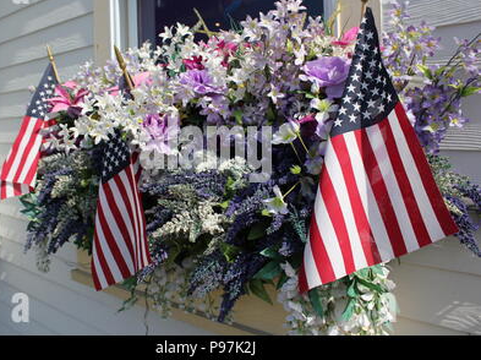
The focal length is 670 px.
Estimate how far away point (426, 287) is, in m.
1.266
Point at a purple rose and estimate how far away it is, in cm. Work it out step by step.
Position in the image: (328, 74)
Endpoints: (304, 65), (344, 80)
Size in pixels = sqrt((344 - 304)^2 + (80 - 65)^2) = 43 px
True size: about 7.4 cm
Depth = focal length * true size / size in pixels = 670 * 7.4 / 43 = 115.3 cm
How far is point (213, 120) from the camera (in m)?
1.298
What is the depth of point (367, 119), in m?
1.058
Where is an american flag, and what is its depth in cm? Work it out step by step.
Position in the image: (370, 178)
Endpoints: (360, 268), (370, 11)
Size in pixels = sqrt((370 - 360)^2 + (268 - 11)^2) = 257 px
True size: about 40.5 cm
Depth = focal length * true size / size in pixels = 670 * 40.5 / 257 = 105.6 cm
